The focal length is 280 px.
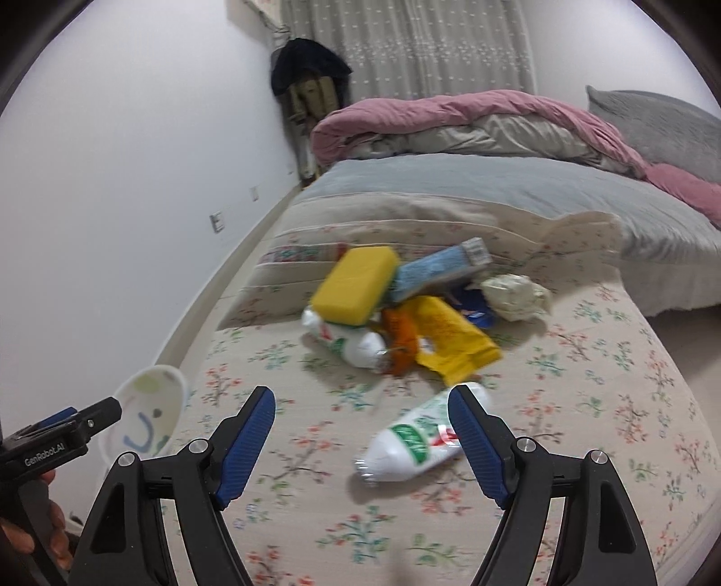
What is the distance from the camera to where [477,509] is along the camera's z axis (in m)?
0.153

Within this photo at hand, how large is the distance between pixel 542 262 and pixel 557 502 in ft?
1.039

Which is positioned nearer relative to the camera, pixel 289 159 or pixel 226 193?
pixel 226 193

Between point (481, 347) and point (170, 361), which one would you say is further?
point (170, 361)

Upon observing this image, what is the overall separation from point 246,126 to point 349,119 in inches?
41.15

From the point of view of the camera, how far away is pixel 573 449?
16.5cm

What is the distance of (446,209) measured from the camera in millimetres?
311

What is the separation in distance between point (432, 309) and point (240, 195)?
1455 mm

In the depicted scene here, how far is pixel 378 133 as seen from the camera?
0.860 metres

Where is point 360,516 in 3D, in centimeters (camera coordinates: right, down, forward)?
(-0.1, 14.5, 16.5)

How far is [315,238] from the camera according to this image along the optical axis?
1.048ft

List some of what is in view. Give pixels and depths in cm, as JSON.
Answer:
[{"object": "grey sheet", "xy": [473, 189], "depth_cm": 38.9}, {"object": "yellow wrapper", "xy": [453, 343], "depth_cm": 25.0}, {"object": "yellow sponge", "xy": [356, 285], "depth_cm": 25.7}, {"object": "blue tube", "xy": [440, 266], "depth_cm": 28.2}]

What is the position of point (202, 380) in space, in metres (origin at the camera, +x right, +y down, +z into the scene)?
(-0.191, 0.075, 0.288)

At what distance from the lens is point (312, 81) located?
1.709 m

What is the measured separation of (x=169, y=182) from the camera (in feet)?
2.514

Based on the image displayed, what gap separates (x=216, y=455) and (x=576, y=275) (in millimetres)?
467

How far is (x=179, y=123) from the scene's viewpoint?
2.473ft

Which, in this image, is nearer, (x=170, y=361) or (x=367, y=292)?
(x=367, y=292)
